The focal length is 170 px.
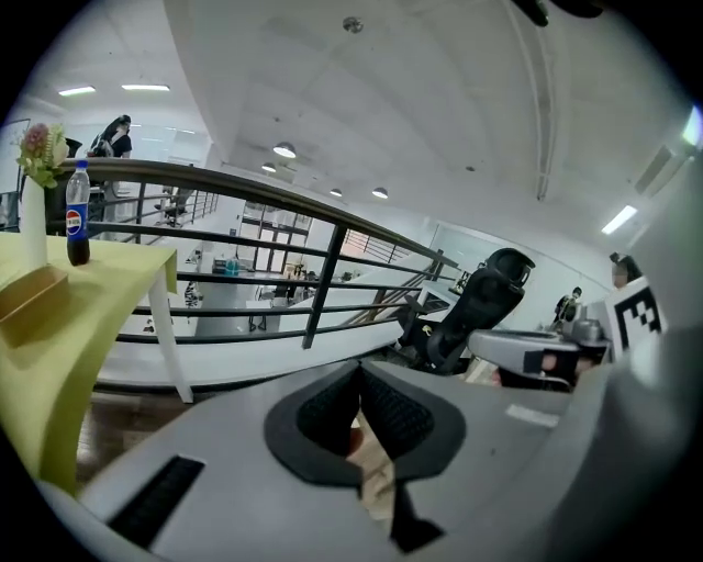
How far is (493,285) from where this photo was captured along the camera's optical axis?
70.4cm

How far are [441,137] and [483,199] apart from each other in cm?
198.6

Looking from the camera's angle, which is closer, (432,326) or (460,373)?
(460,373)

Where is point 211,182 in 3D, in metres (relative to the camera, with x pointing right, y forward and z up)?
(-0.493, 0.418, 0.335)

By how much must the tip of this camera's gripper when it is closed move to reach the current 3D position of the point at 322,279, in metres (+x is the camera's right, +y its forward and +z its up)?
(-0.182, 0.790, 0.054)

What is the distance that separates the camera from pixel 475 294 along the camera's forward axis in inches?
28.84

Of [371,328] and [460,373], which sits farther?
[371,328]

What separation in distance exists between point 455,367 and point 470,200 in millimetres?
4626

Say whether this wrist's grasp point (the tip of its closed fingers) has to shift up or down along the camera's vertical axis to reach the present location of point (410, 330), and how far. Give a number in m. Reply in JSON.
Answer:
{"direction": "down", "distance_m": 0.297}

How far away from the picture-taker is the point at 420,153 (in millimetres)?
3508

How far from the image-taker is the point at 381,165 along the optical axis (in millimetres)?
4688

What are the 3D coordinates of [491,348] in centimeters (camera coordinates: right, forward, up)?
(13.0, 12.4, -6.6)

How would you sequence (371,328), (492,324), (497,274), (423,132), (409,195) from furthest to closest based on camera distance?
(409,195), (423,132), (371,328), (492,324), (497,274)

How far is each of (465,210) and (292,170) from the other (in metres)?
6.21

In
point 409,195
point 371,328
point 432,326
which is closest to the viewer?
point 432,326

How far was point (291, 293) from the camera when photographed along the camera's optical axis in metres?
5.08

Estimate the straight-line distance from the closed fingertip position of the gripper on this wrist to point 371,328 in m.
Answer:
1.53

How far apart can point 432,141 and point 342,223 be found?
4019 millimetres

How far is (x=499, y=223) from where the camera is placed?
3.23 m

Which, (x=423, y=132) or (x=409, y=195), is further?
(x=409, y=195)

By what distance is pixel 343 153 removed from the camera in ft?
14.71

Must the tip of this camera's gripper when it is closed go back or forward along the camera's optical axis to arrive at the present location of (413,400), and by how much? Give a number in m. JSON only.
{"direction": "back", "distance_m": 0.051}

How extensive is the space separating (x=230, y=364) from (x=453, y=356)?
127.9cm

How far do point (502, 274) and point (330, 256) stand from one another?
90.7 centimetres

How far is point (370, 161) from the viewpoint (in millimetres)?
4668

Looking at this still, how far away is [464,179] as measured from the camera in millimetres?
3761

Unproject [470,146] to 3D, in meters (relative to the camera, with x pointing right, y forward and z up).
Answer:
(2.502, 2.542, 2.865)
